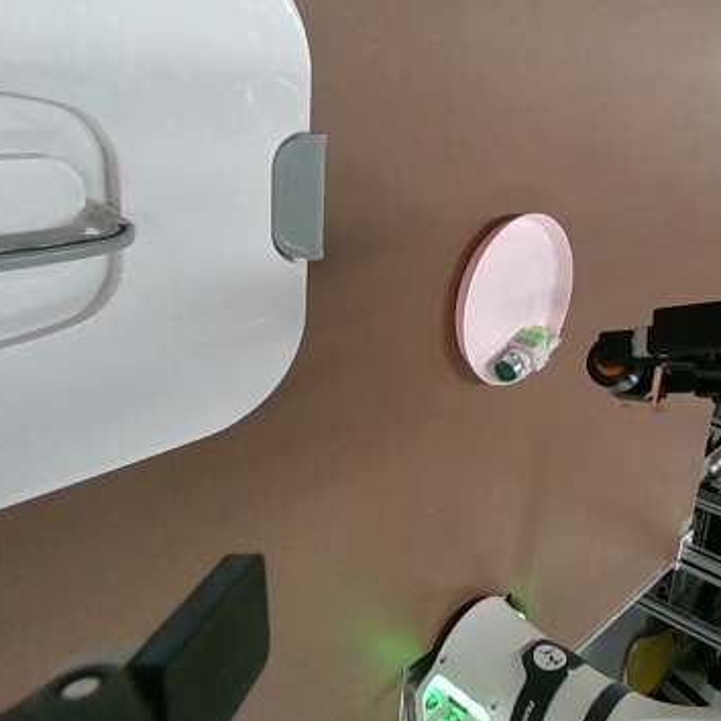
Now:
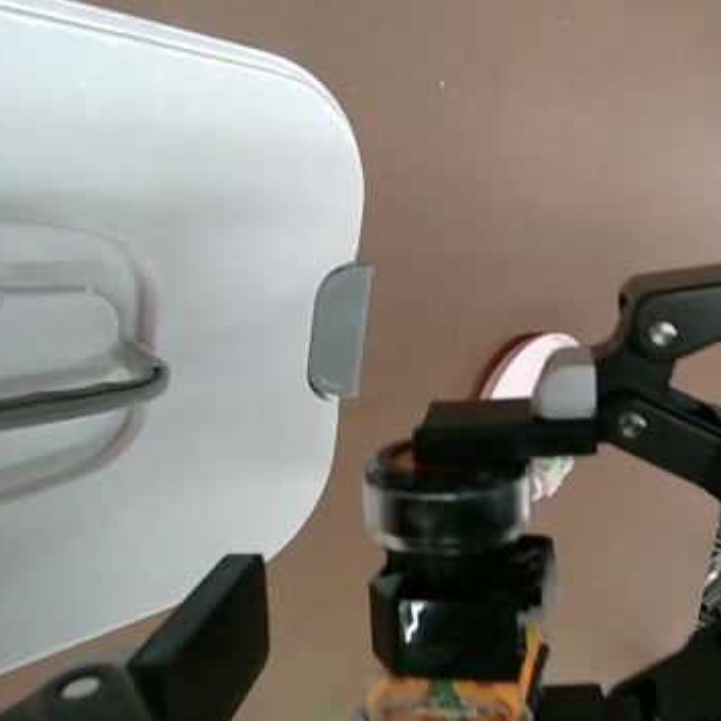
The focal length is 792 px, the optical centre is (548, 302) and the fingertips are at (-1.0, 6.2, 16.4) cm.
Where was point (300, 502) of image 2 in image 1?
[277, 358]
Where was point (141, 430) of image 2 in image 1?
[118, 288]
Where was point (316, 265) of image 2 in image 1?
[270, 133]
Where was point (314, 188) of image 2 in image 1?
[260, 58]
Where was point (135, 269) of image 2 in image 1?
[96, 137]
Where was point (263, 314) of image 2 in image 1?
[223, 179]
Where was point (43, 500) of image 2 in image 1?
[34, 348]
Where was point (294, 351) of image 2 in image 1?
[256, 214]
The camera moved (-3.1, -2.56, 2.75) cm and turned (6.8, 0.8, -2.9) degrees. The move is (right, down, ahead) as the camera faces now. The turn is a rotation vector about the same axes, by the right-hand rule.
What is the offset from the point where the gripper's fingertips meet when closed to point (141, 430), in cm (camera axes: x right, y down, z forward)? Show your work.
Same point in image 1: (118, 288)
Lens distortion: small
Corrected for the turn = (118, 288) rotated by (-6.8, -0.8, 2.9) degrees = (101, 360)
Parallax in y = 360 − 430 = -70 px
Pixels from centre = 360 − 302 = 58 px
Depth = (focal length × move down − pixels from centre × move ahead) / parallax = (792 × (-2.56) − 58 × 2.75) / (-70) = (-2027.52 − 159.5) / (-70) = -2187.02 / (-70) = 31.2 cm
Right of the camera = (x − centre x) × depth / focal length = (141 − 548) × 31.2 / 792 = -16.0 cm
Down from the camera = (y − centre y) × depth / focal length = (430 − 302) × 31.2 / 792 = 5.0 cm
Offset = (right, down, depth) − fingertips = (-16.0, 5.0, 31.2) − (-1.0, 6.2, 16.4) = (-15.0, -1.2, 14.8) cm
Between the fingers? no
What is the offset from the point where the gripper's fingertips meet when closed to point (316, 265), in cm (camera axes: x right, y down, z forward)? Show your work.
Same point in image 1: (270, 133)
Lens distortion: small
Corrected for the turn = (270, 133) rotated by (-6.8, -0.8, 2.9) degrees = (269, 215)
Parallax in y = 215 − 265 = -50 px
Pixels from centre = 215 − 302 = -87 px
Depth = (focal length × move down − pixels from centre × move ahead) / parallax = (792 × (-2.56) − (-87) × 2.75) / (-50) = (-2027.52 − (-239.25)) / (-50) = -1788.27 / (-50) = 35.8 cm
Right of the camera = (x − centre x) × depth / focal length = (316 − 548) × 35.8 / 792 = -10.5 cm
Down from the camera = (y − centre y) × depth / focal length = (265 − 302) × 35.8 / 792 = -1.7 cm
Offset = (right, down, depth) − fingertips = (-10.5, -1.7, 35.8) − (-1.0, 6.2, 16.4) = (-9.5, -7.9, 19.4) cm
Between the fingers? no
